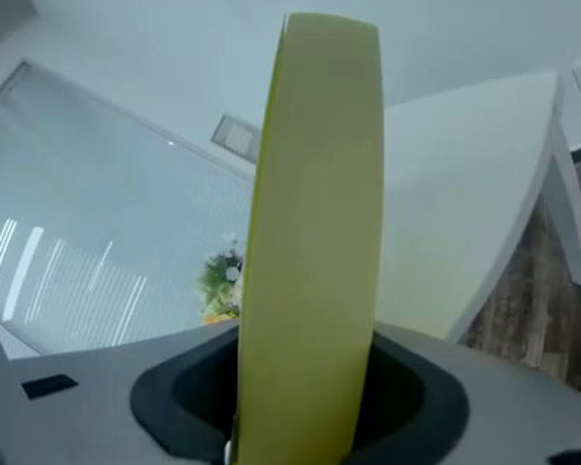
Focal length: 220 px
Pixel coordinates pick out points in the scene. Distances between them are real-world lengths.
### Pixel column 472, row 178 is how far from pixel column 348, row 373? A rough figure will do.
9 inches

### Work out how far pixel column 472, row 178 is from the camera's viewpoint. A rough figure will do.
7 inches

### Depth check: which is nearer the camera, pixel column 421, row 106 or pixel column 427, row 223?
pixel column 427, row 223

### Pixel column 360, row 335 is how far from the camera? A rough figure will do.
3 inches

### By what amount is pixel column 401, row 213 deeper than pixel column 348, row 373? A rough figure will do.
8 inches

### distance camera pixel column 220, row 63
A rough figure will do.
29 inches

